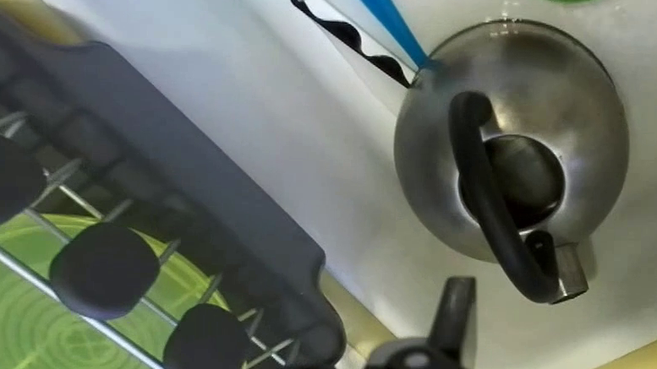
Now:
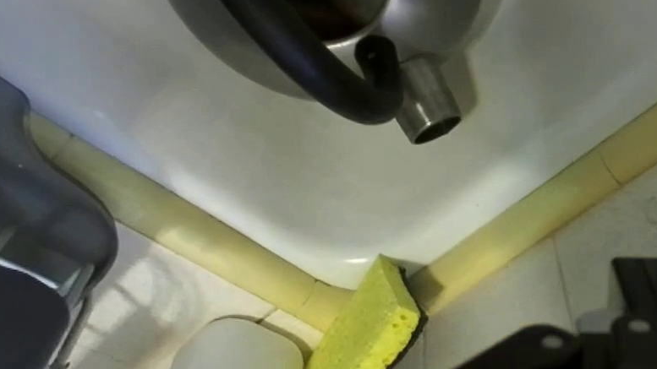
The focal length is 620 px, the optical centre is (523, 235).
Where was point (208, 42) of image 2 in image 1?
[420, 214]
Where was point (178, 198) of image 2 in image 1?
[376, 319]
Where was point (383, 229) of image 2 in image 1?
[508, 360]
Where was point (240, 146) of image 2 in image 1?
[418, 284]
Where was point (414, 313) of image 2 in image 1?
out of view
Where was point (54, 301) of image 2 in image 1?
out of view
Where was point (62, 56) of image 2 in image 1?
[327, 214]
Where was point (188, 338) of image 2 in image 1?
out of view
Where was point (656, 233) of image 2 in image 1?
out of view
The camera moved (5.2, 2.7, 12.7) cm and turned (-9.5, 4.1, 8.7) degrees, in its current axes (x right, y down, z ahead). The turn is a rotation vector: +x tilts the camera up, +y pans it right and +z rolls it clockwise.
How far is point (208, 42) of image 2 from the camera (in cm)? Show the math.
Match in image 1: (420, 214)
Lens distortion: small
Without the rotation = (420, 214) rotated by (9.5, -4.1, -8.7) degrees = (362, 129)
Disparity in x = 362 - 208 = 154 px
Pixels from centre = 362 - 523 = -161 px
Depth = (focal length * move right - pixels from centre * move ahead) / disparity = (620 * 5.2 - (-161) * 12.7) / 154 = (3224 - (-2044.7)) / 154 = 5268.7 / 154 = 34.2 cm
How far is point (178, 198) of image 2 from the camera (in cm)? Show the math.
Match in image 1: (376, 319)
Lens distortion: small
Without the rotation = (376, 319) rotated by (9.5, -4.1, -8.7) degrees = (337, 241)
Disparity in x = 337 - 178 = 159 px
Pixels from centre = 337 - 523 = -186 px
Depth = (focal length * move right - pixels from centre * move ahead) / disparity = (620 * 5.2 - (-186) * 12.7) / 159 = (3224 - (-2362.2)) / 159 = 5586.2 / 159 = 35.1 cm
